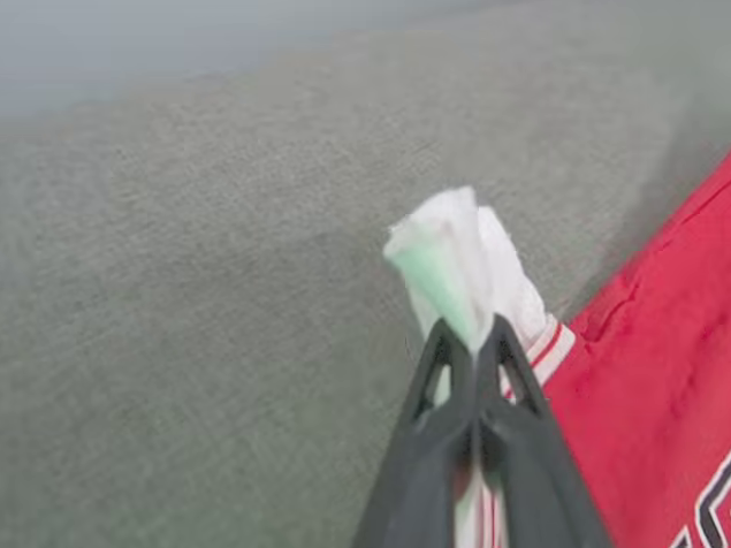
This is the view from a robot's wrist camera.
distance camera to the spot at (345, 478) - 193 millimetres
depth of the spot at (180, 305) - 210 millimetres
range delta the spot at (345, 113) minus the spot at (340, 500) - 65 millimetres
sensor-to-spot at (157, 532) distance - 178 millimetres
range to the spot at (195, 418) - 193 millimetres
